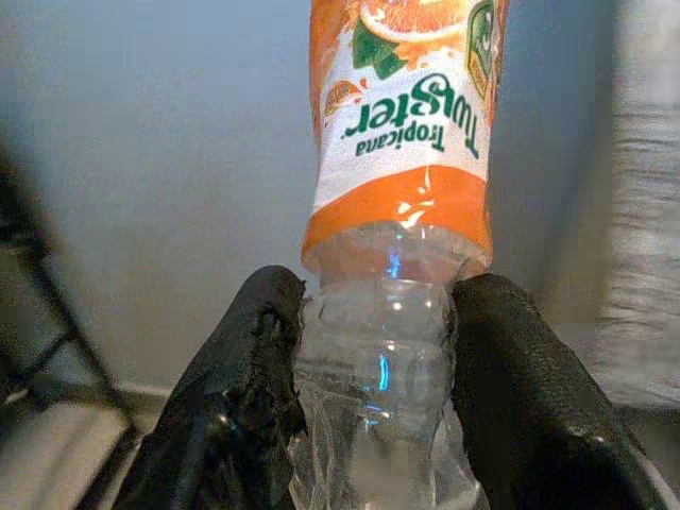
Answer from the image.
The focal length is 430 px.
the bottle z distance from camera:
0.076 m
